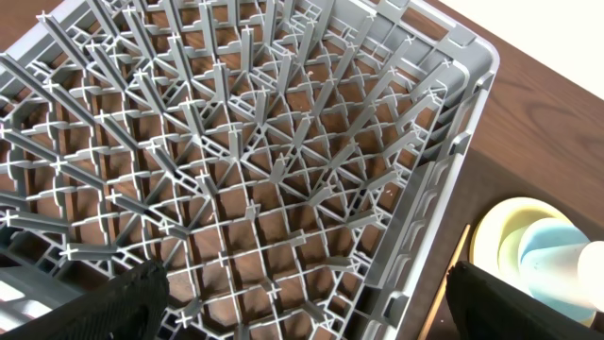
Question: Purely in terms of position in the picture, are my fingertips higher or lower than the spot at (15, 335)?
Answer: Higher.

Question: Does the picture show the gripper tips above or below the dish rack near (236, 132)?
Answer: Below.

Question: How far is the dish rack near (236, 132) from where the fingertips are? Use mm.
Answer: About 220 millimetres.

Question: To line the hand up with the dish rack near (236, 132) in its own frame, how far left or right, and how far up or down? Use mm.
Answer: Left: 65 millimetres / down: 25 millimetres.

